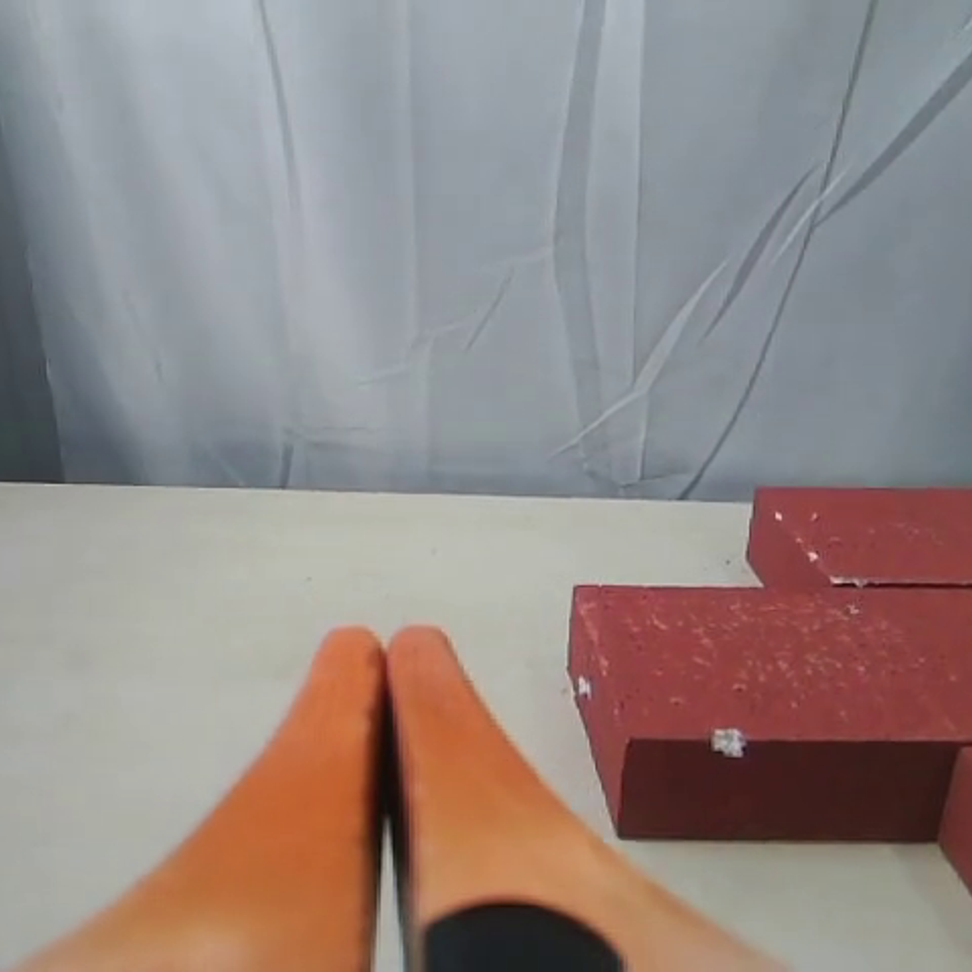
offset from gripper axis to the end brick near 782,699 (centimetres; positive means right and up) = [16, -17]
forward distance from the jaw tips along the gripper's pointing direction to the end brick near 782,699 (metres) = 0.24
